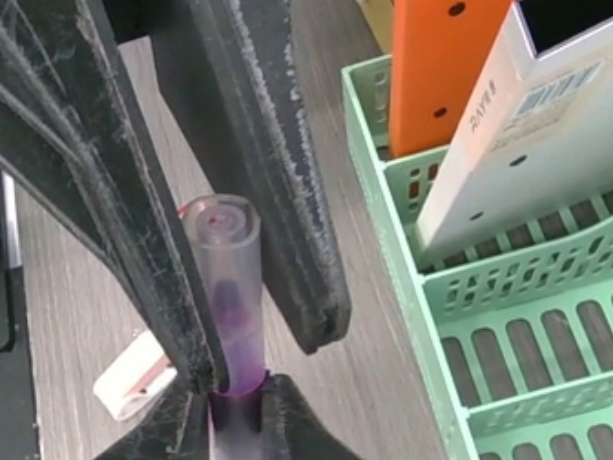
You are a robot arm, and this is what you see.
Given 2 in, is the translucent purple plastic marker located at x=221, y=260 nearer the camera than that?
no
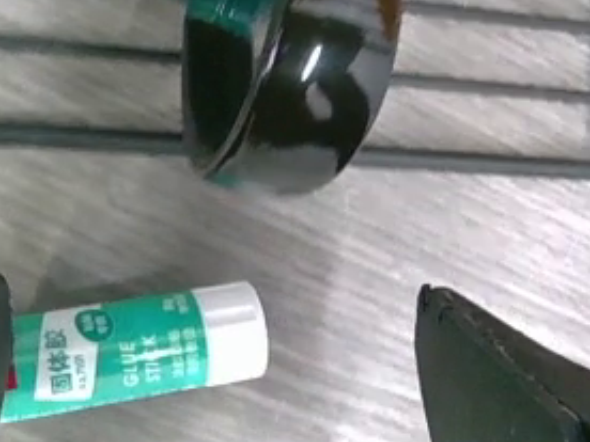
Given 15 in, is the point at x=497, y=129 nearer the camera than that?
yes
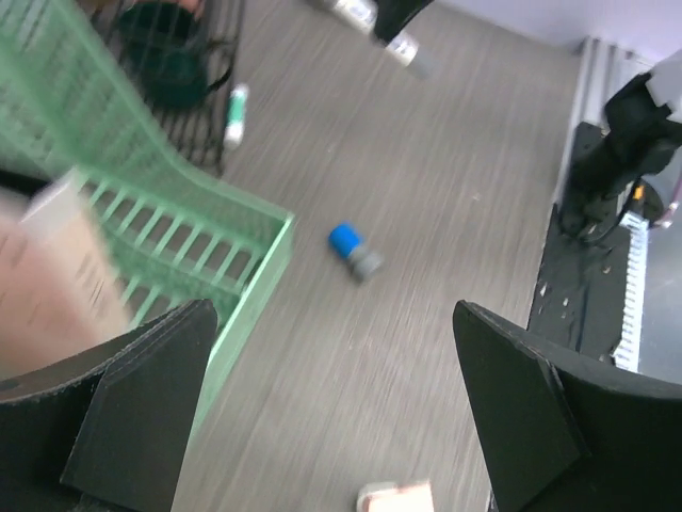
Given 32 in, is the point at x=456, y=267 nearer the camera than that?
yes
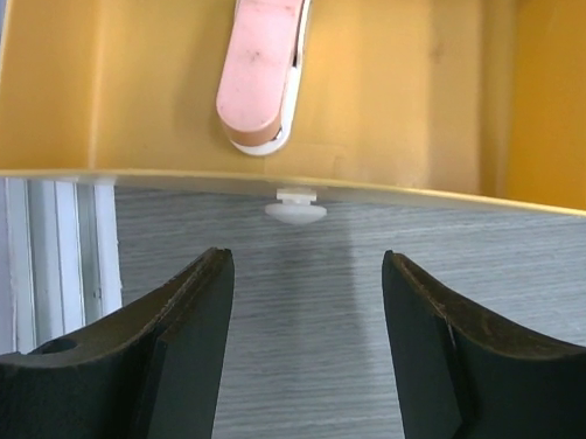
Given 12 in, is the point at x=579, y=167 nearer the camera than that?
yes
